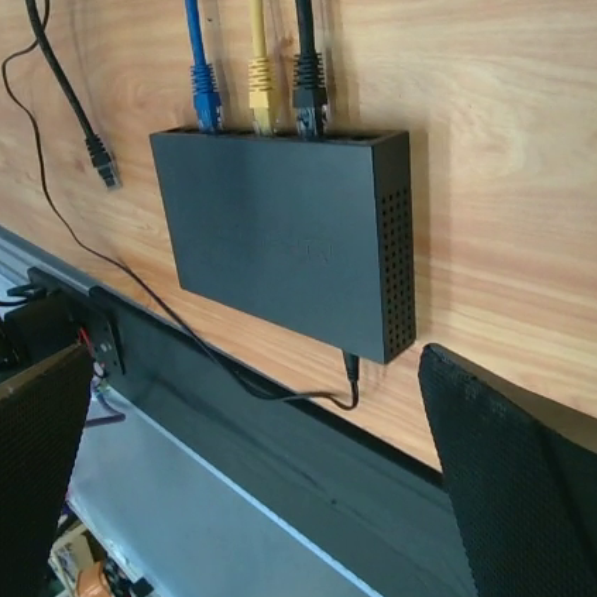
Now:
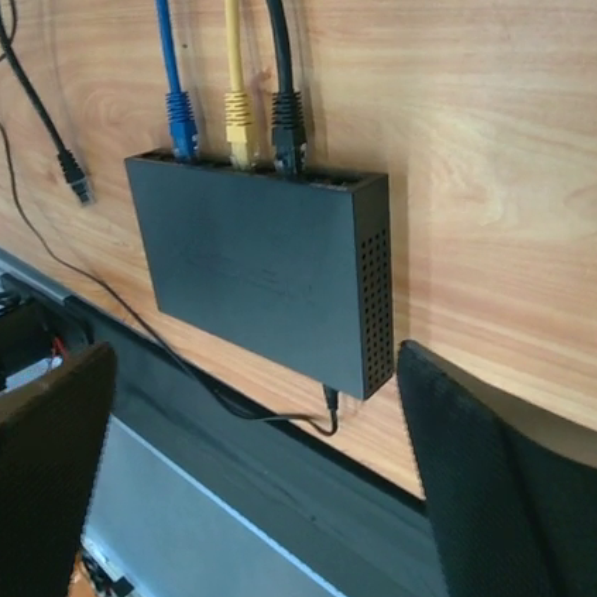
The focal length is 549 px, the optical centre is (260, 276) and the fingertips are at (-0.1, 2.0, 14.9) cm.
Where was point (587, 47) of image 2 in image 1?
out of view
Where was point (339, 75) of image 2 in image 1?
[360, 34]
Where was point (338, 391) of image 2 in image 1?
[358, 357]
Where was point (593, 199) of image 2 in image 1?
out of view
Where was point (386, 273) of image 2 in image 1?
[407, 233]
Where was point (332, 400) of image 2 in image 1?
[352, 369]
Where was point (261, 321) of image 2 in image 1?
[282, 290]
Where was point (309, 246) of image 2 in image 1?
[330, 206]
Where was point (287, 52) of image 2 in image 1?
[308, 14]
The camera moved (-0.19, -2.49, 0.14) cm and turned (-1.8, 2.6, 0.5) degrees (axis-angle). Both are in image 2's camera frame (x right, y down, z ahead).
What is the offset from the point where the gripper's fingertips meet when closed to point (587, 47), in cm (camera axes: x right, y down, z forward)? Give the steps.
Same point in image 1: out of view, so can't triangulate
Estimated depth ≈ 15.4 cm
Right of the camera ≈ 9.3 cm
Down from the camera ≈ -6.6 cm
From the fingertips = (right, down, depth) - fingertips = (9.3, -6.6, 15.4) - (-0.1, 2.0, 14.9) = (9.4, -8.6, 0.5) cm
Between the fingers? no
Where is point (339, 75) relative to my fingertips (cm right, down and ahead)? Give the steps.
Same point in image 1: (360, 34)
Lens distortion: small
Without the rotation = (360, 34) rotated by (1.8, -2.6, -0.5) degrees = (334, 14)
Disparity in y = 14 - 75 = -61 px
Pixels from centre = 14 - 276 = -262 px
Depth = (focal length * move down - pixels from centre * move ahead) / disparity = (549 * (-2.49) - (-262) * 0.14) / (-61) = (-1367.01 - (-36.68)) / (-61) = -1330.33 / (-61) = 21.8 cm
Right of the camera = (x - centre x) * depth / focal length = (339 - 260) * 21.8 / 549 = 3.1 cm
Down from the camera = (y - centre y) * depth / focal length = (75 - 276) * 21.8 / 549 = -8.0 cm
From the fingertips = (right, down, depth) - fingertips = (3.1, -8.0, 21.8) - (-0.1, 2.0, 14.9) = (3.2, -10.0, 6.9) cm
Between the fingers? no
